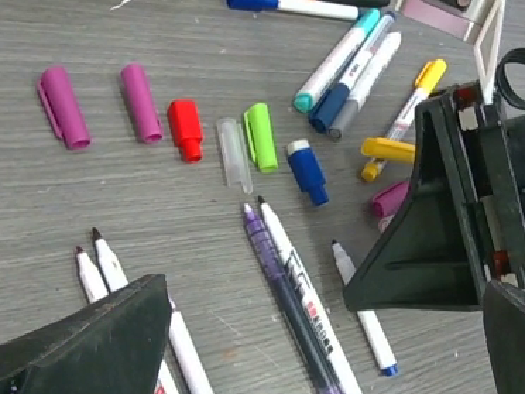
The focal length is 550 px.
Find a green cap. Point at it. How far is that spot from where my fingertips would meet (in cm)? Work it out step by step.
Where the fingertips would meet: at (325, 291), depth ≈ 14.9 cm
Green cap: at (258, 133), depth ≈ 32.3 cm
Forward = object depth − fingertip depth = 32.3 − 14.9 = 17.4 cm
Right of the fingertips ≈ -4.1 cm
Down from the fingertips ≈ -7.2 cm
Straight-line distance = √(forward² + right² + down²) = √(17.4² + (-4.1)² + (-7.2)²) = 19.3 cm
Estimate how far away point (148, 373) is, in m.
0.132
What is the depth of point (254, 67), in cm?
35.0
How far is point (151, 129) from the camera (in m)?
0.284
